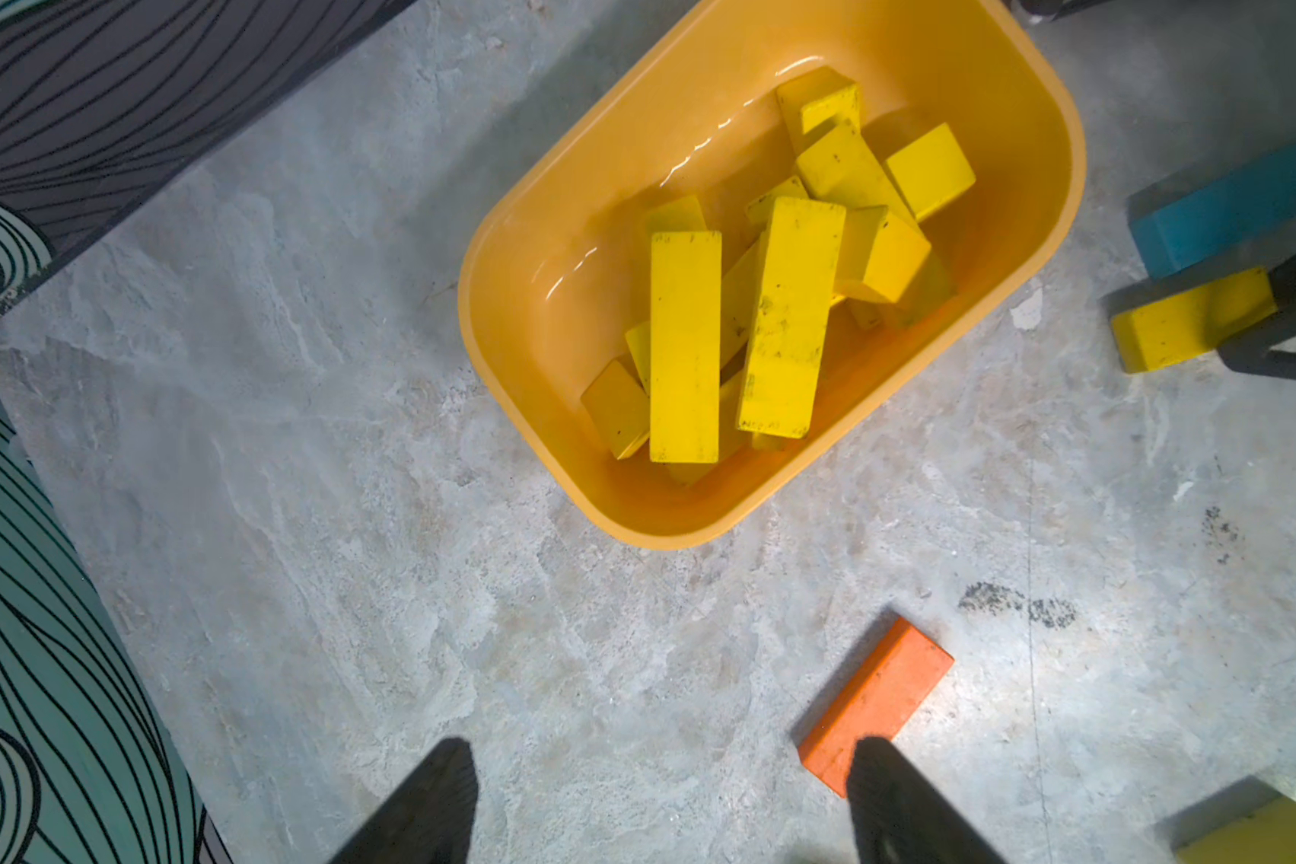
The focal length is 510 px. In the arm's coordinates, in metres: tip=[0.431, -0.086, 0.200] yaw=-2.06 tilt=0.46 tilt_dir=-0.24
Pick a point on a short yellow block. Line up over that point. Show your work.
Short yellow block: at (1189, 319)
Going straight down, the gripper lands at: (703, 552)
Gap right in the picture ≈ 0.229 m
Gap up in the picture ≈ 0.111 m
Picture right, in the arm's axes = (cos(yaw), sin(yaw)) = (cos(-2.06), sin(-2.06)) = (-0.470, -0.883)
Picture up, in the arm's axes = (-sin(yaw), cos(yaw)) = (0.883, -0.470)
Move = gap right × picture right + gap up × picture up = 0.229 × (-0.470, -0.883) + 0.111 × (0.883, -0.470) = (-0.010, -0.254) m
Goal = tip + move = (0.431, -0.086) + (-0.010, -0.254) = (0.421, -0.340) m
Distance to move = √((-0.010)² + (-0.254)²) = 0.254 m
Lined up before the move (within 0.02 m)? 0.254 ≥ 0.02, so no
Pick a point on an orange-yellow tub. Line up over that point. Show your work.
Orange-yellow tub: at (541, 239)
Going straight down, the gripper lands at: (703, 552)
Gap right in the picture ≈ -0.076 m
Gap up in the picture ≈ 0.147 m
Picture right, in the arm's axes = (cos(yaw), sin(yaw)) = (cos(-2.06), sin(-2.06)) = (-0.470, -0.883)
Picture up, in the arm's axes = (-sin(yaw), cos(yaw)) = (0.883, -0.470)
Move = gap right × picture right + gap up × picture up = -0.076 × (-0.470, -0.883) + 0.147 × (0.883, -0.470) = (0.166, -0.002) m
Goal = tip + move = (0.431, -0.086) + (0.166, -0.002) = (0.597, -0.088) m
Distance to move = √(0.166² + (-0.002)²) = 0.166 m
Lined up before the move (within 0.02 m)? 0.166 ≥ 0.02, so no
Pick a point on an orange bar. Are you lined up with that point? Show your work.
Orange bar: at (880, 696)
Going straight down, the gripper lands at: (703, 552)
Gap right in the picture ≈ 0.090 m
Gap up in the picture ≈ -0.063 m
Picture right, in the arm's axes = (cos(yaw), sin(yaw)) = (cos(-2.06), sin(-2.06)) = (-0.470, -0.883)
Picture up, in the arm's axes = (-sin(yaw), cos(yaw)) = (0.883, -0.470)
Move = gap right × picture right + gap up × picture up = 0.090 × (-0.470, -0.883) + (-0.063) × (0.883, -0.470) = (-0.098, -0.050) m
Goal = tip + move = (0.431, -0.086) + (-0.098, -0.050) = (0.333, -0.136) m
Distance to move = √((-0.098)² + (-0.050)²) = 0.110 m
Lined up (within 0.02 m)? 0.110 ≥ 0.02, so no
